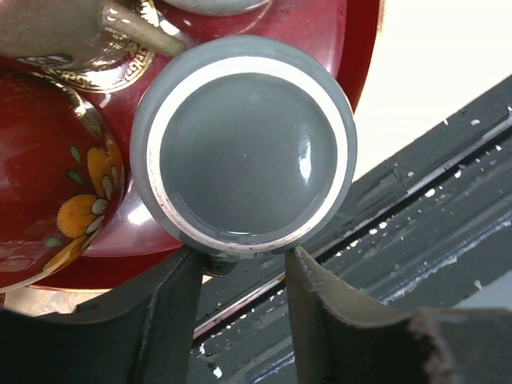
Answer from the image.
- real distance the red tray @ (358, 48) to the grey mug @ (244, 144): 4.3 in
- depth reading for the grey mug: 4.1 in
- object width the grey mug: 3.0 in
